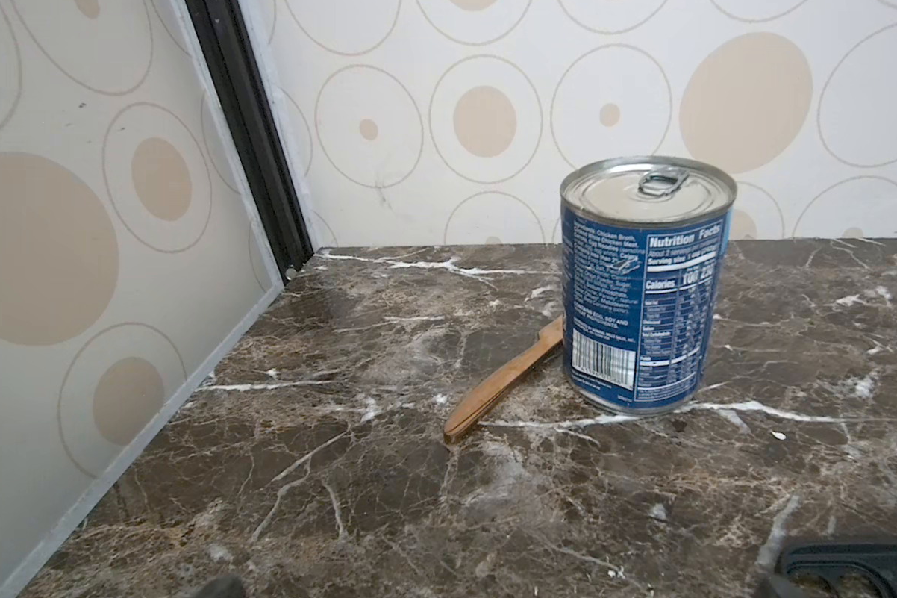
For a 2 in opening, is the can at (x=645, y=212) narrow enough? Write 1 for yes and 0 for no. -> 0
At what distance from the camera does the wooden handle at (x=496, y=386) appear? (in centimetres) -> about 30.4 cm
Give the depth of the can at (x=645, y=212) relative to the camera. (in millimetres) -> about 235 mm
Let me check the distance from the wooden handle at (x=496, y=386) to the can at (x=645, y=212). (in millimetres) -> about 129 mm
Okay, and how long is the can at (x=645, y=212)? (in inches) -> about 5.3 in
